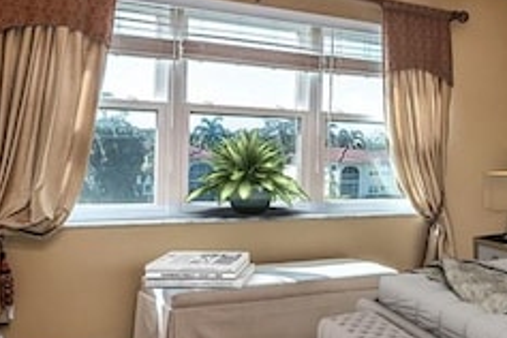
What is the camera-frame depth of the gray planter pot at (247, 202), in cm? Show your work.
Edges: (229, 206), (271, 200)
Real size across the line of sight: about 28.3 cm
Size in pixels = sqrt((271 - 229)^2 + (206 - 200)^2) = 42 px
Focal length: about 490 px
Depth = focal length * real size / size in pixels = 490 * 28.3 / 42 = 330.2 cm
